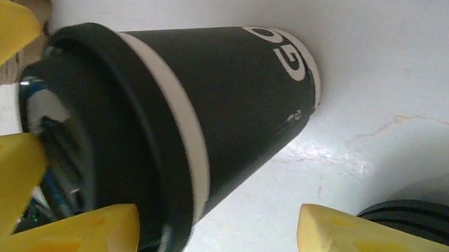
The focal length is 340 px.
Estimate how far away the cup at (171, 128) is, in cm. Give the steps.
Physical size ≈ 7.3 cm
Endpoints: (68, 26), (233, 189)
Size in pixels = √((233 - 68)² + (189 - 26)²) = 232 px
Depth = focal length × physical size / size in pixels = 340 × 7.3 / 232 = 10.7 cm
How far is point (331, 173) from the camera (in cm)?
18.8
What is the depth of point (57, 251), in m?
0.073
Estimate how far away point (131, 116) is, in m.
0.089
